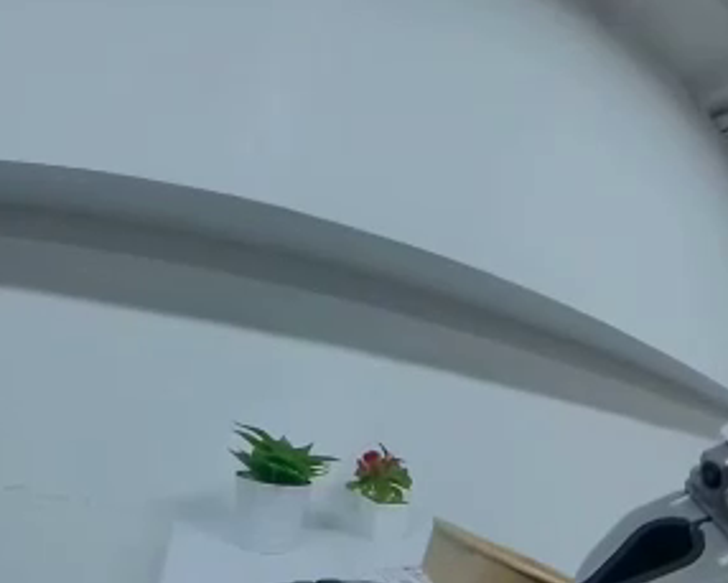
distance camera to the spot at pixel (x=105, y=182) = 52.0 cm
camera distance the spot at pixel (x=220, y=370) minus the spot at pixel (x=617, y=535) = 42.7 cm
range to the spot at pixel (x=380, y=283) = 80.2 cm
camera-to-spot at pixel (x=596, y=108) distance = 112.3 cm
the spot at pixel (x=449, y=204) camera depth = 71.6 cm
estimated depth of the spot at pixel (x=327, y=192) = 62.1 cm
est. distance the spot at pixel (x=327, y=192) to the spot at pixel (x=617, y=535) = 57.0 cm
